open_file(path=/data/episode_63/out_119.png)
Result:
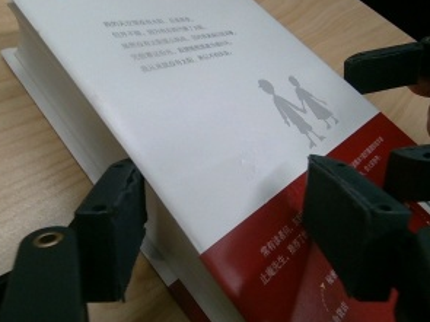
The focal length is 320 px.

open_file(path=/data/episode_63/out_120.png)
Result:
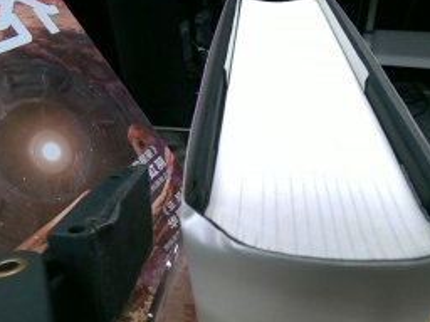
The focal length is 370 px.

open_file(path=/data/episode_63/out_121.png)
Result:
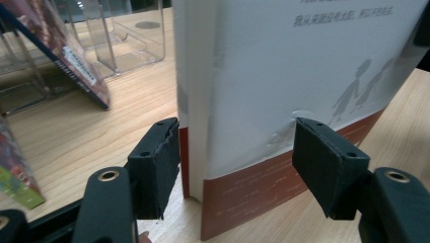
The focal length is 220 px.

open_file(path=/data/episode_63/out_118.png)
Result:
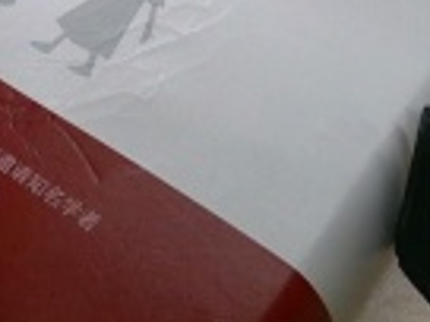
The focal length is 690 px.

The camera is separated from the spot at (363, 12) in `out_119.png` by 39.5 centimetres.
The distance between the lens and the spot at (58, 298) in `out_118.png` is 9.1 centimetres.
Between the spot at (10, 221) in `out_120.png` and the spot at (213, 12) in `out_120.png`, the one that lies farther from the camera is the spot at (213, 12) in `out_120.png`.
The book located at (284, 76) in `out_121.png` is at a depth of 8.6 centimetres.
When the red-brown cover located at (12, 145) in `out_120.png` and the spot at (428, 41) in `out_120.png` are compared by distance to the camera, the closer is the red-brown cover located at (12, 145) in `out_120.png`.
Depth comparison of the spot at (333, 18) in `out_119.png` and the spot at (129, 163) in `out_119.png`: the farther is the spot at (333, 18) in `out_119.png`.
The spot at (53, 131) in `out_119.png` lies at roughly 13.8 centimetres from the camera.
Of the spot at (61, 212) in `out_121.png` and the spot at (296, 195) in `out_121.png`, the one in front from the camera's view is the spot at (61, 212) in `out_121.png`.
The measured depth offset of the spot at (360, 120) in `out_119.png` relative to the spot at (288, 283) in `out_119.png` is 7.8 centimetres.
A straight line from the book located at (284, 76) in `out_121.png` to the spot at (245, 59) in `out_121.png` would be 2.2 centimetres long.
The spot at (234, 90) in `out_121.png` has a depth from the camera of 7.8 centimetres.
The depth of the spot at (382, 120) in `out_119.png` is 17.2 centimetres.
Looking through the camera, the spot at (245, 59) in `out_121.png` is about 7.2 centimetres away.
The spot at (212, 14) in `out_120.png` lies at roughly 177.8 centimetres from the camera.
